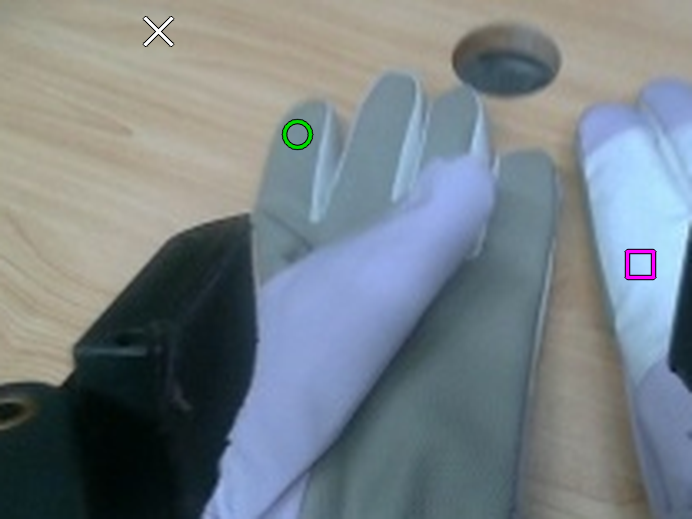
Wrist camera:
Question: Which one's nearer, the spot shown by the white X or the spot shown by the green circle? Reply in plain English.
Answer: Depth-wise, of the spot shown by the white X and the spot shown by the green circle, the nearer is the spot shown by the green circle.

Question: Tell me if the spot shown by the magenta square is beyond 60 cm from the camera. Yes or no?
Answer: No

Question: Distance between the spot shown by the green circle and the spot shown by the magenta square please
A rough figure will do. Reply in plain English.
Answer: From the spot shown by the green circle to the spot shown by the magenta square it is 14 cm.

